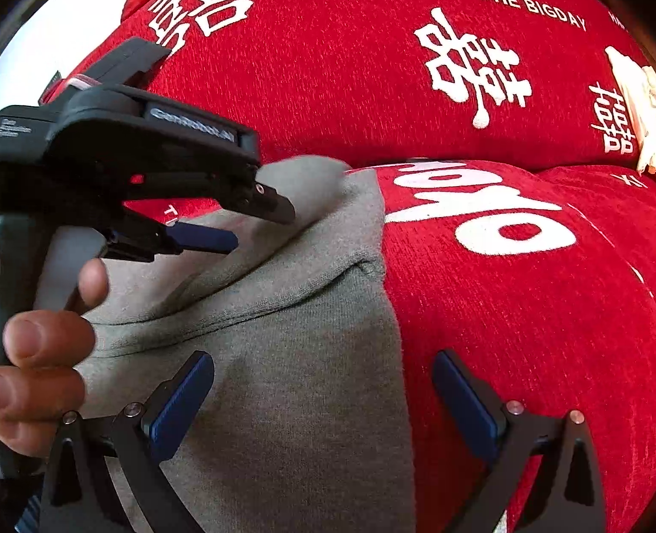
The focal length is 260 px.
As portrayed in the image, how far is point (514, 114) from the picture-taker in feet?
0.878

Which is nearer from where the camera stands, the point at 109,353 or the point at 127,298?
the point at 109,353

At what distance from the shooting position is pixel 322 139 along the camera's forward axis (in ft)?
1.077

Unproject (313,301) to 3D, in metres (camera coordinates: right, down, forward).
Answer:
(-0.008, 0.020, 0.149)

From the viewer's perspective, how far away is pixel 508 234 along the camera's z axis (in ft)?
0.558

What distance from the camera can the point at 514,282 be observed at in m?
0.133

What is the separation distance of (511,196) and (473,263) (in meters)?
0.140

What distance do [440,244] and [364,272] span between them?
71 mm

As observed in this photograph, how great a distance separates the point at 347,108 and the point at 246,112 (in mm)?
140

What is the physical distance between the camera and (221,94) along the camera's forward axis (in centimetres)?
30.3

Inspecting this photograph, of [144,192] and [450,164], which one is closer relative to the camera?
[144,192]

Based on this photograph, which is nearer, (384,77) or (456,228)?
(456,228)

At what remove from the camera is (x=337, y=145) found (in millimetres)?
336

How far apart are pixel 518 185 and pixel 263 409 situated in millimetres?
336

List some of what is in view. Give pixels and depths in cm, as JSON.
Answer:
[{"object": "grey garment", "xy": [295, 371], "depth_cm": 11.9}]

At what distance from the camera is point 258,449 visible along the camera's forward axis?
0.091 meters

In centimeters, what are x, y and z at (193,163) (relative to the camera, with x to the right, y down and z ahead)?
(-4.9, -3.9, 8.4)

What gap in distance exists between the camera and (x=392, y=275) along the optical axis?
0.161 meters
